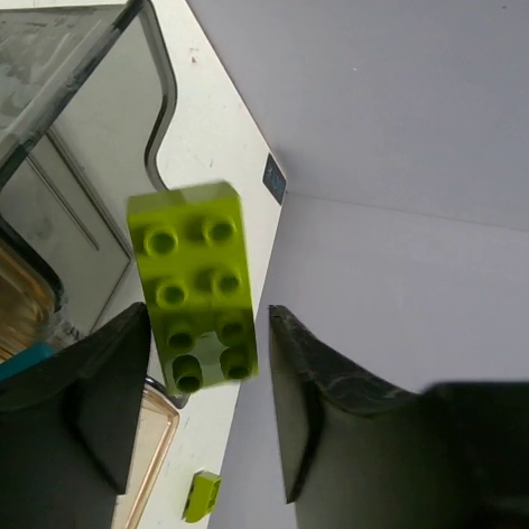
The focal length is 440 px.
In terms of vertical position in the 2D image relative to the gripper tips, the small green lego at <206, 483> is further down.
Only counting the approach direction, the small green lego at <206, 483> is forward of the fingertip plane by 3.2 centimetres.
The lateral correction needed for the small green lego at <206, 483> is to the left.
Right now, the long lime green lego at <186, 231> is 4.3 centimetres from the gripper tips.
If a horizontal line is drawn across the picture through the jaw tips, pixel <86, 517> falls below it.
